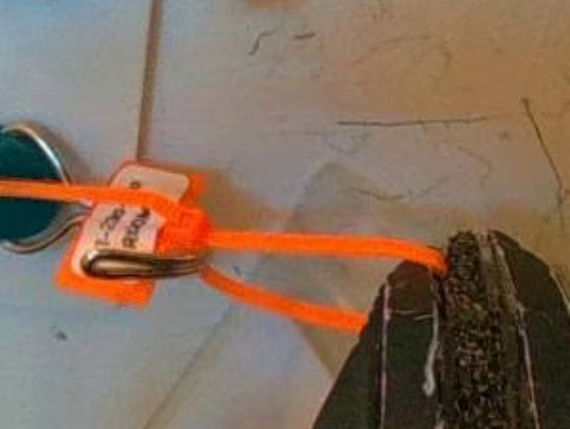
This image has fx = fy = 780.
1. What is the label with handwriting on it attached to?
The orange tag
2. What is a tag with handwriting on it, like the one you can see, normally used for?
Labelling or identifying something
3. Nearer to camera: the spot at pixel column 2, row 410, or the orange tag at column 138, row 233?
the orange tag at column 138, row 233
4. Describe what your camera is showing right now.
An orange tag with a handwritten label and a metal clip lies on a pale, scratched surface with an orange cord, beside a round dark teal object at the left and a dark gripper tip at the lower right.
